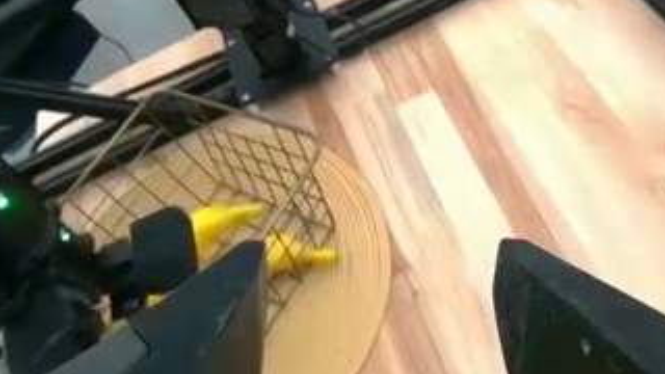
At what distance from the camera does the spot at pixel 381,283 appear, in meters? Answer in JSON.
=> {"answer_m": 0.597}
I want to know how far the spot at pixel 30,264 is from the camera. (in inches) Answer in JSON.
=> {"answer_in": 16.0}
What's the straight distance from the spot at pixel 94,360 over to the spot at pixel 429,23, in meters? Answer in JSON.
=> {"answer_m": 0.742}
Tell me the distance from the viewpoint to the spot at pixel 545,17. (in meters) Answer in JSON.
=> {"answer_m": 0.709}
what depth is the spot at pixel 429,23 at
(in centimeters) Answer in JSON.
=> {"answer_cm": 76.7}
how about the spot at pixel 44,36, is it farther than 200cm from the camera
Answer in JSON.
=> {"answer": false}
